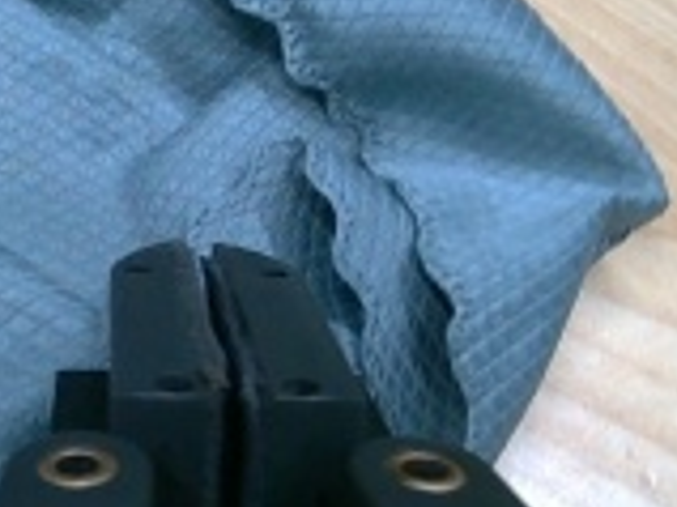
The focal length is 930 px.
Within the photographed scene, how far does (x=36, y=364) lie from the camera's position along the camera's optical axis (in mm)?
104

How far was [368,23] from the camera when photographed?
0.141 metres

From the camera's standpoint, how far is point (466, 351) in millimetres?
111

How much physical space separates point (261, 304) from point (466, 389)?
3.0cm

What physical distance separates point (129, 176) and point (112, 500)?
8.4cm

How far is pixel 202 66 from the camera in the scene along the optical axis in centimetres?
16.0

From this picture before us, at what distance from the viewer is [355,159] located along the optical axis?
14.6cm

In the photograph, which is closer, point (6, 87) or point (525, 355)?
point (525, 355)

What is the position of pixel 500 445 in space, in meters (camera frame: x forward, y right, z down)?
(0.124, 0.020, 0.024)

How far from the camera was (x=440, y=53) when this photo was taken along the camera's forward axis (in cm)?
14.0

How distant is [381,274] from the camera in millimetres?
125

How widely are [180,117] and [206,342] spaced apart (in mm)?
76

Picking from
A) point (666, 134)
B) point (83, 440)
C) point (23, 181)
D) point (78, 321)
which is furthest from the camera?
point (666, 134)

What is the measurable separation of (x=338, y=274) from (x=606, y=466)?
0.048 meters

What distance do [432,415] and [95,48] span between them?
8.6 cm

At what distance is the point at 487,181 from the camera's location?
142mm

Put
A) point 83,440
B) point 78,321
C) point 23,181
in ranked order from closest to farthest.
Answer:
point 83,440
point 78,321
point 23,181

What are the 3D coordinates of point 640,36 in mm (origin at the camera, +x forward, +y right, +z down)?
(190, 54, -40)

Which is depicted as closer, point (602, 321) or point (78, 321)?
point (78, 321)

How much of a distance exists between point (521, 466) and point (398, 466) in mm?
69

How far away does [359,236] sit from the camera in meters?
0.129

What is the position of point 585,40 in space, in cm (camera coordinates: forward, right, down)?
(18.7, 4.4, -3.9)

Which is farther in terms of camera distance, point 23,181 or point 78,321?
point 23,181
